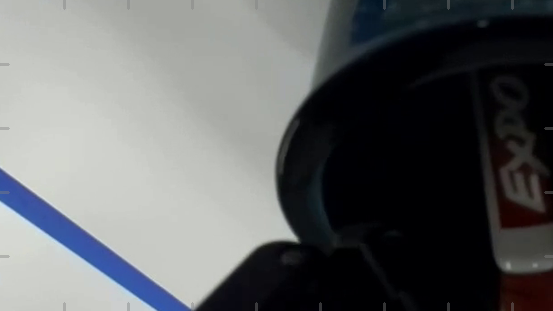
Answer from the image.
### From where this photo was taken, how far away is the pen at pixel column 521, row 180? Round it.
Looks like 5 inches.

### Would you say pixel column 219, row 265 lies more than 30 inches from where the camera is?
no

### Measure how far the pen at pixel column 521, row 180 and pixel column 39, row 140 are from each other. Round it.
9 inches or so.

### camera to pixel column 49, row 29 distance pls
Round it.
Around 9 inches.

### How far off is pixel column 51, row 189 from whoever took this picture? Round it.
13 inches, roughly.

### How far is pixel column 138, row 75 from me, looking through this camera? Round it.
Around 10 inches.

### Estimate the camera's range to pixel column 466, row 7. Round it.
4 inches from the camera.

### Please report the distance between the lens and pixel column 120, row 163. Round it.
Approximately 12 inches.

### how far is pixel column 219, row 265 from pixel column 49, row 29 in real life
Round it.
Best guess: 6 inches.

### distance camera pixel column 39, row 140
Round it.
Approximately 12 inches.

